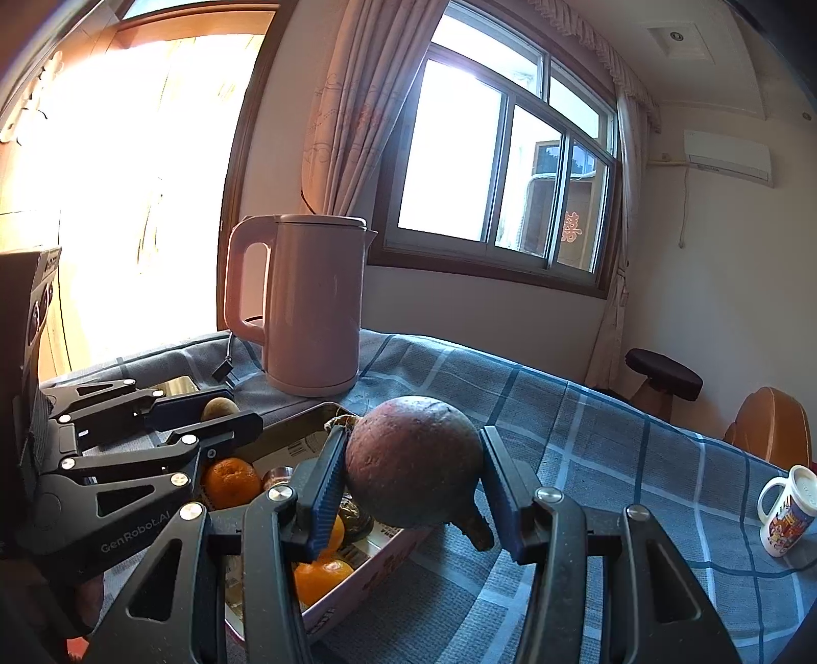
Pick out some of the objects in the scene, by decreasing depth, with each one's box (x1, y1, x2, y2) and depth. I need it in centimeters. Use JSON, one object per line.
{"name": "beige curtain", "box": [585, 89, 648, 388], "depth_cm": 207.3}
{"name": "black round stool", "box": [624, 348, 703, 423], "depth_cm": 142.2}
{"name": "pink electric kettle", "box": [224, 215, 376, 397], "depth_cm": 37.5}
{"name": "orange tangerine", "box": [294, 559, 354, 607], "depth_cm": 13.8}

